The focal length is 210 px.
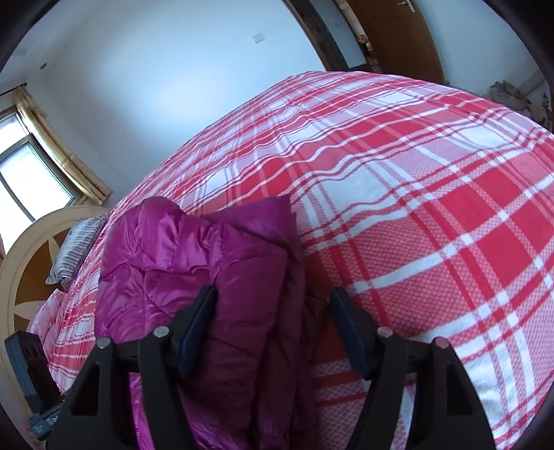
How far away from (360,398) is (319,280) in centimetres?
7.8

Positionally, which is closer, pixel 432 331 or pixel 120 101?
pixel 432 331

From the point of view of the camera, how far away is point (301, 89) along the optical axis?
525 millimetres

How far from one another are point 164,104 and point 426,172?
2313 mm

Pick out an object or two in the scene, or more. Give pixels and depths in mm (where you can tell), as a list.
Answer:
- plaid bedspread [416, 208]: 122 mm
- striped pillow [74, 248]
- jacket [194, 263]
- rounded headboard [21, 263]

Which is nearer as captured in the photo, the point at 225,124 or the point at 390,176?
the point at 390,176

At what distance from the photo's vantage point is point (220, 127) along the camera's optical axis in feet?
2.594

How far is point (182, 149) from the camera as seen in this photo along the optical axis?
1008 millimetres

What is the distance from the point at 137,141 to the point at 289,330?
2.513 meters

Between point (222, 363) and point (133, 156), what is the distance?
8.496ft

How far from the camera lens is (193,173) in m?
0.471

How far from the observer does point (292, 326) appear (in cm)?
10.1

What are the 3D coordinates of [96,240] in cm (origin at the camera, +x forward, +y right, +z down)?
(97.6, -105.1, 2.0)

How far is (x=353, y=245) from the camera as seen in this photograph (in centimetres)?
13.5

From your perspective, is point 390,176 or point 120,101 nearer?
point 390,176

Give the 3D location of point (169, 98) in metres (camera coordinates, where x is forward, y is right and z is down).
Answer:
(1.615, -1.001, -1.384)

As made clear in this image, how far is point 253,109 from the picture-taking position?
666mm

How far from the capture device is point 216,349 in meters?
0.079
